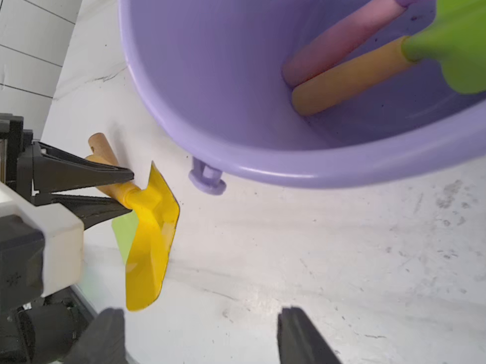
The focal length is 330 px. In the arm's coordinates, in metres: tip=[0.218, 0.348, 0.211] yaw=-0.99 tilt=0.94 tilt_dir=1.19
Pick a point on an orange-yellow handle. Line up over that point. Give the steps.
Orange-yellow handle: pixel (356, 76)
Where the gripper would land: (369, 270)
Gap right in the picture ≈ 0.017 m (measured in the arm's xy plane; from this camera angle, the point appears left of the landing spot)
Gap up in the picture ≈ 0.118 m
Picture right, in the arm's axes = (cos(yaw), sin(yaw)) = (cos(-0.99), sin(-0.99)) = (0.549, -0.836)
Picture up, in the arm's axes = (-sin(yaw), cos(yaw)) = (0.836, 0.549)
Move = gap right · picture right + gap up · picture up = 0.017 · (0.549, -0.836) + 0.118 · (0.836, 0.549) = (0.108, 0.051) m
Goal = tip + move = (0.218, 0.348) + (0.108, 0.051) = (0.326, 0.399) m
Length of the move = √(0.108² + 0.051²) = 0.119 m
Lined up to begin with (within 0.02 m)? 0.119 ≥ 0.02, so no
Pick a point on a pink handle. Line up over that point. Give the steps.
Pink handle: pixel (342, 40)
Where the gripper would land: (369, 270)
Gap right in the picture ≈ 0.009 m (measured in the arm's xy plane; from this camera angle, the point appears left of the landing spot)
Gap up in the picture ≈ 0.148 m
Picture right, in the arm's axes = (cos(yaw), sin(yaw)) = (cos(-0.99), sin(-0.99)) = (0.549, -0.836)
Picture up, in the arm's axes = (-sin(yaw), cos(yaw)) = (0.836, 0.549)
Move = gap right · picture right + gap up · picture up = 0.009 · (0.549, -0.836) + 0.148 · (0.836, 0.549) = (0.129, 0.074) m
Goal = tip + move = (0.218, 0.348) + (0.129, 0.074) = (0.347, 0.422) m
Length of the move = √(0.129² + 0.074²) = 0.149 m
Lined up to begin with (within 0.02 m)? 0.149 ≥ 0.02, so no
